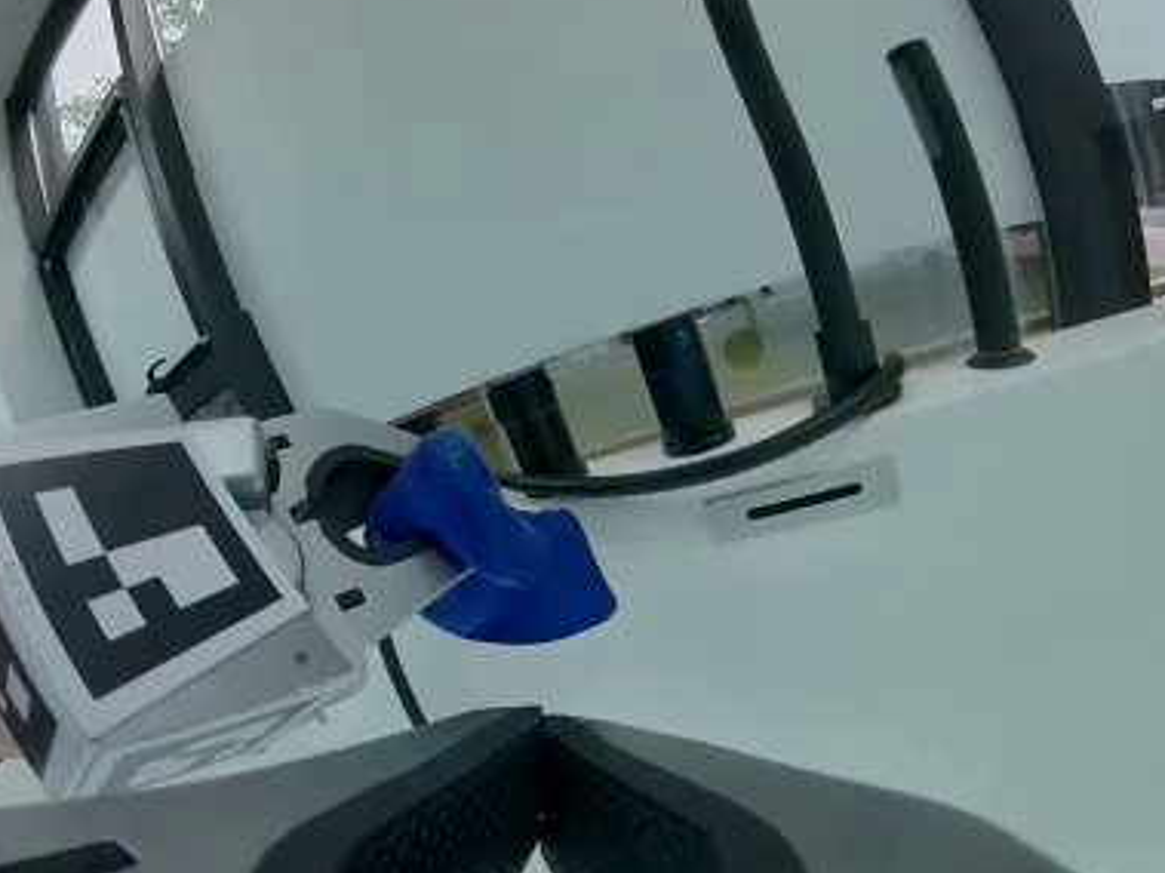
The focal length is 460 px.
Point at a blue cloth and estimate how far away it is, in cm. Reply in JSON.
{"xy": [493, 551], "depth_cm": 18.1}
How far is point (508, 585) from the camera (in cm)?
18.8
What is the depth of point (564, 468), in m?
0.311
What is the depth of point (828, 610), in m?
0.253
